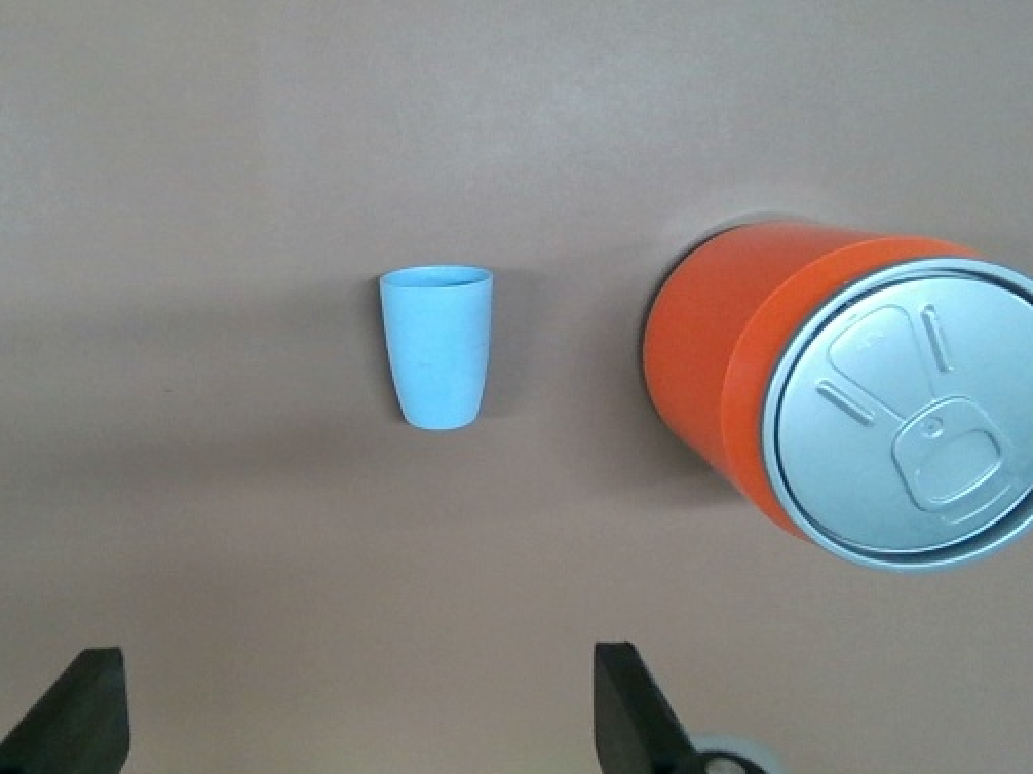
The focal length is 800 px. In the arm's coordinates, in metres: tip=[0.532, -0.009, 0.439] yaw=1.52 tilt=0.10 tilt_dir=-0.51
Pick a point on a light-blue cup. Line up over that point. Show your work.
Light-blue cup: pixel (434, 302)
Where the gripper would land: (418, 338)
Error right in the picture ≈ 0.012 m
Error up in the picture ≈ 0.026 m
Picture right, in the arm's axes = (cos(yaw), sin(yaw)) = (cos(1.52), sin(1.52)) = (0.051, 0.999)
Picture up, in the arm's axes = (-sin(yaw), cos(yaw)) = (-0.999, 0.051)
Move = error right * picture right + error up * picture up = 0.012 * (0.051, 0.999) + 0.026 * (-0.999, 0.051) = (-0.025, 0.013) m
Goal = tip + move = (0.532, -0.009) + (-0.025, 0.013) = (0.507, 0.004) m
Length of the move = sqrt((-0.025)^2 + 0.013^2) = 0.028 m
Already lined up (within 0.02 m)? 0.028 >= 0.02, so no
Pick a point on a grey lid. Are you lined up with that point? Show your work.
Grey lid: pixel (916, 395)
Where the gripper would land: (418, 338)
Error right in the picture ≈ 0.254 m
Error up in the picture ≈ -0.004 m
Picture right, in the arm's axes = (cos(yaw), sin(yaw)) = (cos(1.52), sin(1.52)) = (0.051, 0.999)
Picture up, in the arm's axes = (-sin(yaw), cos(yaw)) = (-0.999, 0.051)
Move = error right * picture right + error up * picture up = 0.254 * (0.051, 0.999) + (-0.004) * (-0.999, 0.051) = (0.017, 0.254) m
Goal = tip + move = (0.532, -0.009) + (0.017, 0.254) = (0.549, 0.245) m
Length of the move = sqrt(0.017^2 + 0.254^2) = 0.255 m
Lined up (within 0.02 m)? 0.255 >= 0.02, so no
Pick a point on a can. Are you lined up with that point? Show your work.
Can: pixel (867, 378)
Where the gripper would land: (418, 338)
Error right in the picture ≈ 0.228 m
Error up in the picture ≈ 0.004 m
Picture right, in the arm's axes = (cos(yaw), sin(yaw)) = (cos(1.52), sin(1.52)) = (0.051, 0.999)
Picture up, in the arm's axes = (-sin(yaw), cos(yaw)) = (-0.999, 0.051)
Move = error right * picture right + error up * picture up = 0.228 * (0.051, 0.999) + 0.004 * (-0.999, 0.051) = (0.008, 0.228) m
Goal = tip + move = (0.532, -0.009) + (0.008, 0.228) = (0.540, 0.219) m
Length of the move = sqrt(0.008^2 + 0.228^2) = 0.228 m
Lined up (within 0.02 m)? 0.228 >= 0.02, so no
